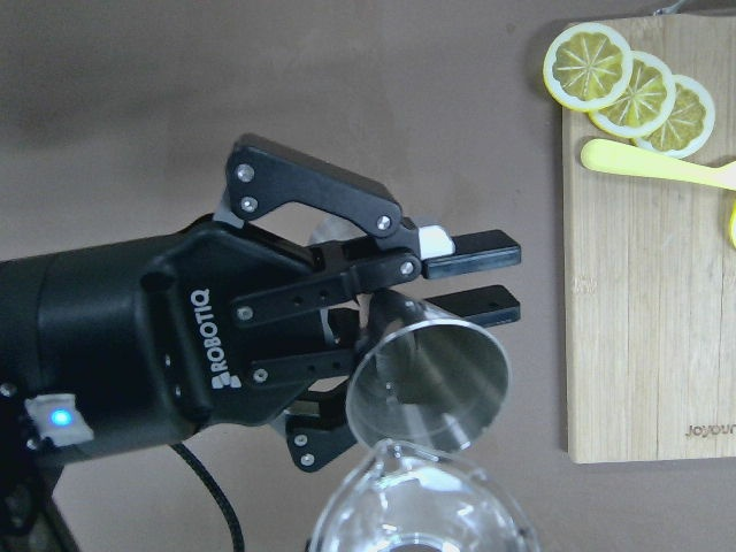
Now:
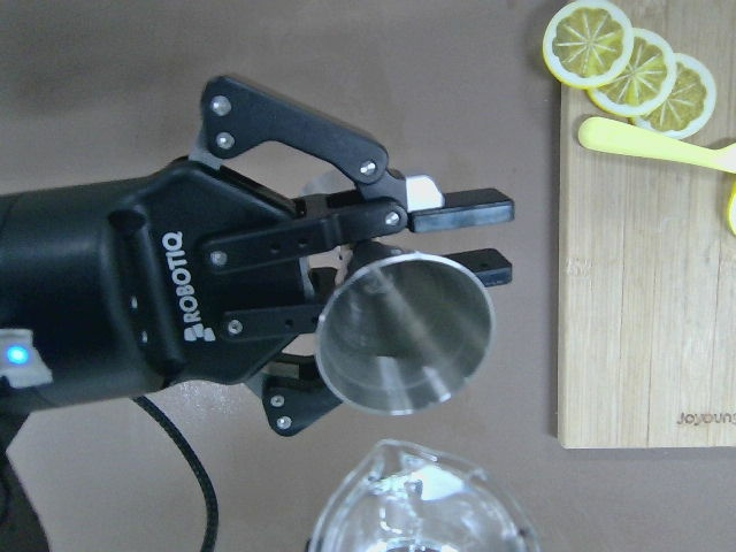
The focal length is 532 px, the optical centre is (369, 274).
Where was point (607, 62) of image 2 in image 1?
[607, 85]
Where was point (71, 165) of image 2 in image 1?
[77, 198]
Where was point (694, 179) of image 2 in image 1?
[695, 197]
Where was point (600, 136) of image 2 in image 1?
[603, 158]
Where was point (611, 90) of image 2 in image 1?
[611, 112]
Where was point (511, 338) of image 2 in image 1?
[519, 356]
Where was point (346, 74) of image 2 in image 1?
[349, 101]
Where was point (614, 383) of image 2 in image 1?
[623, 398]
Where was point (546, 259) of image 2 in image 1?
[552, 278]
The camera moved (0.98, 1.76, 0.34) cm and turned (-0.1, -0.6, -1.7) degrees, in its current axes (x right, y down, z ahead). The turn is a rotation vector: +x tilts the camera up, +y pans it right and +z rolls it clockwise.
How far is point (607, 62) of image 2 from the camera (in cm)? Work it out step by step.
Same point in image 1: (607, 85)
Lens distortion: small
Without the rotation = (607, 85) rotated by (0.1, 0.6, 1.7) degrees = (619, 90)
Parallax in y = 90 − 62 = 28 px
Pixels from centre = 90 − 274 = -184 px
Depth = (focal length × move down − pixels from centre × move ahead) ÷ parallax = (532 × 1.76 − (-184) × 0.34) ÷ 28 = (936.32 − (-62.56)) ÷ 28 = 998.88 ÷ 28 = 35.7 cm
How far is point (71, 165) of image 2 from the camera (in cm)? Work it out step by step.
Same point in image 1: (77, 198)
Lens distortion: small
Without the rotation = (77, 198) rotated by (0.1, 0.6, 1.7) degrees = (87, 189)
Parallax in y = 189 − 165 = 24 px
Pixels from centre = 189 − 274 = -85 px
Depth = (focal length × move down − pixels from centre × move ahead) ÷ parallax = (532 × 1.76 − (-85) × 0.34) ÷ 24 = (936.32 − (-28.9)) ÷ 24 = 965.22 ÷ 24 = 40.2 cm
